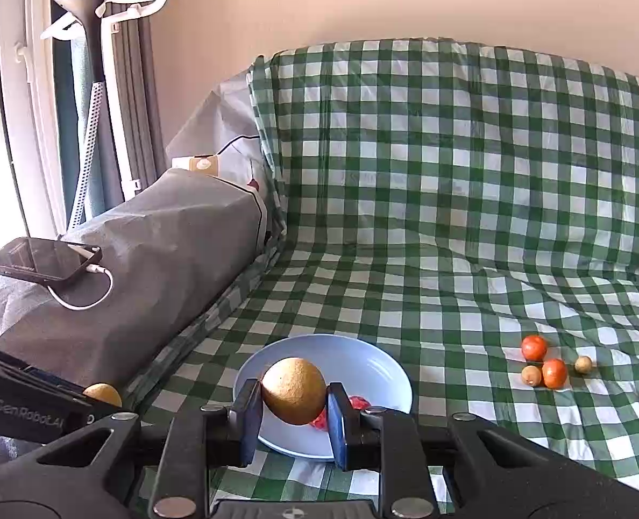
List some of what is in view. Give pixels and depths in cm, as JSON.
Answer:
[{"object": "similar golden-brown fruit", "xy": [294, 391], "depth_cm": 12.0}, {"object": "garment steamer", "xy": [93, 48], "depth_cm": 71.4}]

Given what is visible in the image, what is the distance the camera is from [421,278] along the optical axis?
690 mm

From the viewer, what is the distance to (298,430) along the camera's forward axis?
1.289 feet

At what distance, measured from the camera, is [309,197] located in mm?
802

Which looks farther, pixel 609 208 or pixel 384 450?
pixel 609 208

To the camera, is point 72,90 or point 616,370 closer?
point 616,370

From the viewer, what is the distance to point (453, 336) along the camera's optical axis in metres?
0.548

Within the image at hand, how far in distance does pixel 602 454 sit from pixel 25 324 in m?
0.633

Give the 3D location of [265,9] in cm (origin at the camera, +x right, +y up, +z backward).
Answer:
(-12.9, 65.3, -89.7)

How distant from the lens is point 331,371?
0.479 meters

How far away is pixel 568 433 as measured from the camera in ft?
1.206

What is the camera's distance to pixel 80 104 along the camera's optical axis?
0.812 metres

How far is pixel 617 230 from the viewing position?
0.634 metres

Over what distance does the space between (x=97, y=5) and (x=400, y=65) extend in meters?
0.655

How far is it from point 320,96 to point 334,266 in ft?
1.139

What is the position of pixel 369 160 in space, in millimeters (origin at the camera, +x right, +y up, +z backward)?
(99, 195, -769)

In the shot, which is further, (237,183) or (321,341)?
(237,183)

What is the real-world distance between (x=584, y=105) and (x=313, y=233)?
0.617 m
